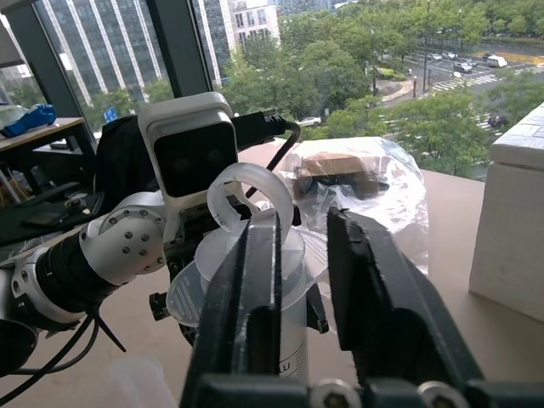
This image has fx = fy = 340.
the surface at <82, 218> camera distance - 35.1 inches.
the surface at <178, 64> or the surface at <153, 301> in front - The surface at <153, 301>.
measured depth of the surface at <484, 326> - 12.9 inches.
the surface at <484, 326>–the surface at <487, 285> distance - 1.6 inches.
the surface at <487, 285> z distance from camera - 13.3 inches.
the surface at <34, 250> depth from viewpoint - 10.9 inches.
